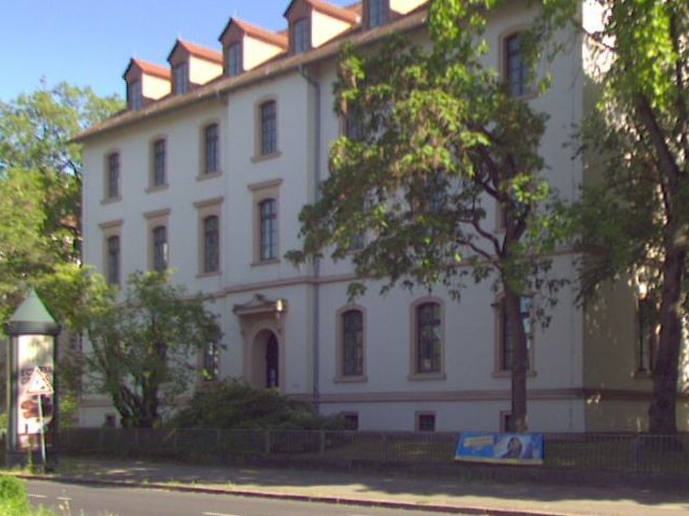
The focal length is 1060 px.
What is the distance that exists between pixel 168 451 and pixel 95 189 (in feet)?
56.9

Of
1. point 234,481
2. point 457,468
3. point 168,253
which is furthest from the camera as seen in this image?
point 168,253

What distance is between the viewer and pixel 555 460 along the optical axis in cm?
2485

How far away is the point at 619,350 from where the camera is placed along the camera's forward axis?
30435mm

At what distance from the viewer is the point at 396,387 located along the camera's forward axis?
34.2 m

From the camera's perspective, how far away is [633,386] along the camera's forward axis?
30.8 meters

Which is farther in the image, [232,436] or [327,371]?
[327,371]

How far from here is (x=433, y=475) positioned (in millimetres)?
24751

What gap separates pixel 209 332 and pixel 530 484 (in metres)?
15.5

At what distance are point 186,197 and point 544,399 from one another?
1925 cm

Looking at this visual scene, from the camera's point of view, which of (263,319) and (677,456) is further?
(263,319)

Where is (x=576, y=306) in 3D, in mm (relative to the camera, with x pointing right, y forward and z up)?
(6522, 29429, -1327)

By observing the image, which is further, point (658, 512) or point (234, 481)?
point (234, 481)

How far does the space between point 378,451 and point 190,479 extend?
208 inches

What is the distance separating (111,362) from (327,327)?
26.9ft

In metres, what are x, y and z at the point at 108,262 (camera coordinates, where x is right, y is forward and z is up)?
(-10.23, 47.79, -0.26)

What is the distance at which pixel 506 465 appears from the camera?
2310 centimetres

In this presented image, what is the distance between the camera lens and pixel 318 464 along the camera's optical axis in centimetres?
2884

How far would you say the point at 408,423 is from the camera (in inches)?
1321

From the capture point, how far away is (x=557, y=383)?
29.6 m

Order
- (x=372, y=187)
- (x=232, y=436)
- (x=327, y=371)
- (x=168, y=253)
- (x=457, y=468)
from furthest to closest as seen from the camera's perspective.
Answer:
(x=168, y=253) → (x=327, y=371) → (x=232, y=436) → (x=457, y=468) → (x=372, y=187)

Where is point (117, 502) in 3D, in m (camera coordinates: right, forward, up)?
(-4.66, 21.93, -4.92)

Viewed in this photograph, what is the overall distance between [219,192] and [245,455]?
1372 cm
